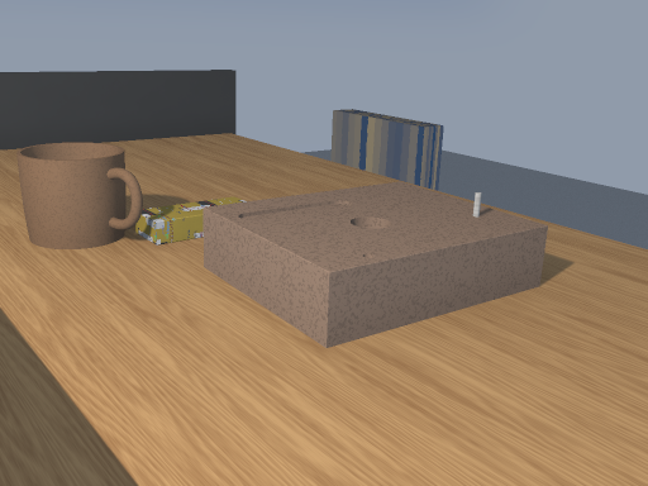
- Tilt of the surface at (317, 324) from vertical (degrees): 0
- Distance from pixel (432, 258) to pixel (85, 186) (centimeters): 32
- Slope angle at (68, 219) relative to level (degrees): 87
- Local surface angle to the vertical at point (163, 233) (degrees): 0
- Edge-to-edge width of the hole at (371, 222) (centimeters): 3
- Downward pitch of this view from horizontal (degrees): 18
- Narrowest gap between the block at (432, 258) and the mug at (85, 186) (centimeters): 7
